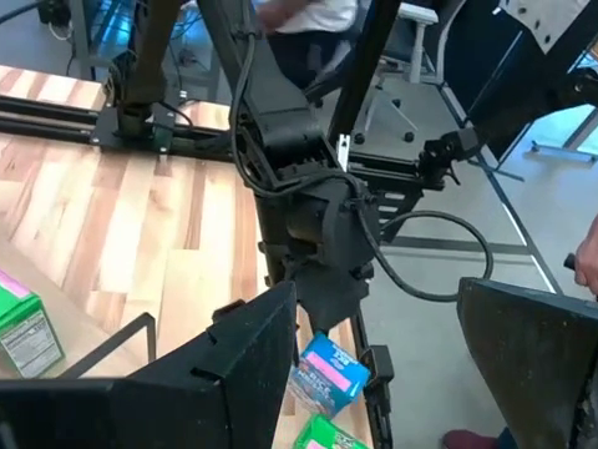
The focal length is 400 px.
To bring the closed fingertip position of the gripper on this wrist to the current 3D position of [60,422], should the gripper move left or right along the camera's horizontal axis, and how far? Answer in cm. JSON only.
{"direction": "left", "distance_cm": 4.3}

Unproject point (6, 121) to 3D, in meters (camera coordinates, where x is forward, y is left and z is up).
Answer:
(0.739, 0.497, 0.176)

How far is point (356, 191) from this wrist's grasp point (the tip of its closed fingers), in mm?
233

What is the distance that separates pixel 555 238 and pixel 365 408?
274.8 cm

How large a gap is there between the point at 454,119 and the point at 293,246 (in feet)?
11.449

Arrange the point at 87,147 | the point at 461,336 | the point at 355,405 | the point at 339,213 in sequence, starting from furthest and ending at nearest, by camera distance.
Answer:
the point at 461,336 → the point at 87,147 → the point at 355,405 → the point at 339,213

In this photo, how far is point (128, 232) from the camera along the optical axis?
0.664m

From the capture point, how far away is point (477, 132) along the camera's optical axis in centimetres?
78.9

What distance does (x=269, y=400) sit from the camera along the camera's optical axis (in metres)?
0.082

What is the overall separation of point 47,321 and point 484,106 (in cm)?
376.8

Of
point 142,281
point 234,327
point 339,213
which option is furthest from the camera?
point 142,281

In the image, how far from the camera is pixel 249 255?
696mm

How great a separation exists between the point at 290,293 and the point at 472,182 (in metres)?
3.144

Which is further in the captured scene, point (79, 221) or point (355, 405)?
point (79, 221)

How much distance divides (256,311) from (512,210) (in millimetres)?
3155

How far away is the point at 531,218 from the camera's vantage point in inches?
109.60

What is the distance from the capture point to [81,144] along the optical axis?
768 mm

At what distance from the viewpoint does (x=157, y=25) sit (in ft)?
1.768

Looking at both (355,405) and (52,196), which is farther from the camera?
(52,196)

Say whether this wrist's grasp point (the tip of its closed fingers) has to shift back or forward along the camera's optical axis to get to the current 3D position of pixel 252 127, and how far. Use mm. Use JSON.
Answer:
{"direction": "forward", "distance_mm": 251}

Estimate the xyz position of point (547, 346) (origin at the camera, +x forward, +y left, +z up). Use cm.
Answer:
(6.3, -4.2, -2.0)

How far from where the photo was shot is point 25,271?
0.525m

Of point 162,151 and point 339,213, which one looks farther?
point 162,151

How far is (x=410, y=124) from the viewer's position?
3.052 m

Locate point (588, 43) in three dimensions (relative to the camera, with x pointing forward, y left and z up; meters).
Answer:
(2.510, -1.944, 1.221)

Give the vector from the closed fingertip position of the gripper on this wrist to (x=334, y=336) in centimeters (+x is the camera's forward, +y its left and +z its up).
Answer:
(51.6, -3.6, -15.3)

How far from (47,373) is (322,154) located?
1.236ft
